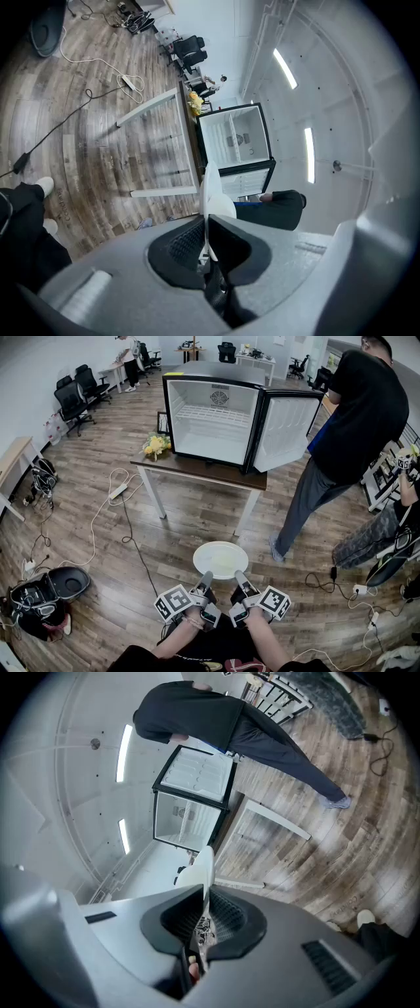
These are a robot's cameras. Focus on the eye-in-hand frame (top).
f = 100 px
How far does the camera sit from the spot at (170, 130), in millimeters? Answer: 1891 millimeters
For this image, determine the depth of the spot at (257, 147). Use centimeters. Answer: 75.8 centimeters
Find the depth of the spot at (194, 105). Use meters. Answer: 0.666 meters
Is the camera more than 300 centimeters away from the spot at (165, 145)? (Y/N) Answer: N
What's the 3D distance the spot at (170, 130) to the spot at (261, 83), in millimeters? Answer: 5234 millimeters
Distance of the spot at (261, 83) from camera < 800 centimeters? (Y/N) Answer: Y
